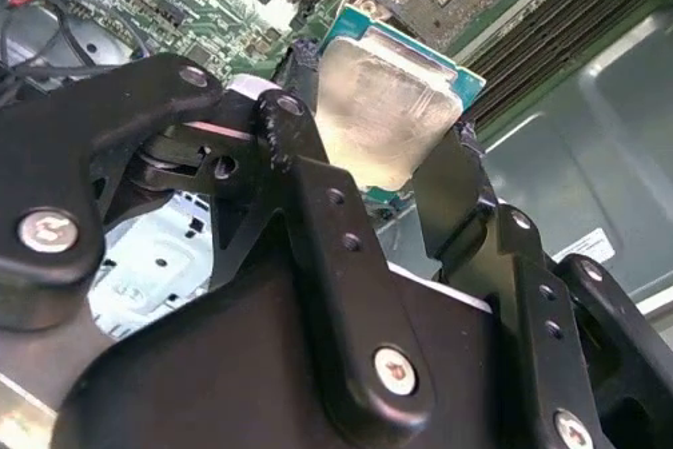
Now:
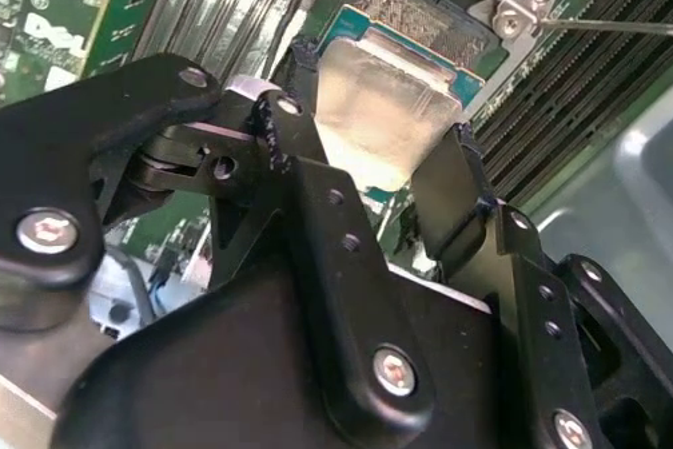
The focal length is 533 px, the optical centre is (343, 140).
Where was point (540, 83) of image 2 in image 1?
[542, 15]
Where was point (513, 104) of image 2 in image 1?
[520, 29]
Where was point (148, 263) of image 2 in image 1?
hidden
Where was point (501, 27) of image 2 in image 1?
out of view
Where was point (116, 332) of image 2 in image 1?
hidden
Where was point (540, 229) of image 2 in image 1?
[520, 127]
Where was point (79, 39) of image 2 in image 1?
out of view
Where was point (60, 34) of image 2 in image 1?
out of view
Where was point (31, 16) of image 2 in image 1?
out of view
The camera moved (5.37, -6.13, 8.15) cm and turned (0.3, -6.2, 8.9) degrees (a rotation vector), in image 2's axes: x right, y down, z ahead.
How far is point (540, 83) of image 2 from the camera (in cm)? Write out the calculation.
Match in image 1: (542, 15)
Lens distortion: small
Corrected for the turn = (542, 15) rotated by (-0.3, 6.2, -8.9) degrees = (587, -23)
Parallax in y = -23 - 83 = -106 px
Pixels from centre = -23 - 140 = -163 px
Depth = (focal length * move down - pixels from centre * move ahead) / parallax = (533 * (-6.13) - (-163) * 8.15) / (-106) = (-3267.29 - (-1328.45)) / (-106) = -1938.84 / (-106) = 18.3 cm
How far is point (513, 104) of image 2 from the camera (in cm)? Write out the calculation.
Match in image 1: (520, 29)
Lens distortion: small
Corrected for the turn = (520, 29) rotated by (-0.3, 6.2, -8.9) degrees = (566, -4)
Parallax in y = -4 - 104 = -108 px
Pixels from centre = -4 - 140 = -144 px
Depth = (focal length * move down - pixels from centre * move ahead) / parallax = (533 * (-6.13) - (-144) * 8.15) / (-108) = (-3267.29 - (-1173.6)) / (-108) = -2093.69 / (-108) = 19.4 cm
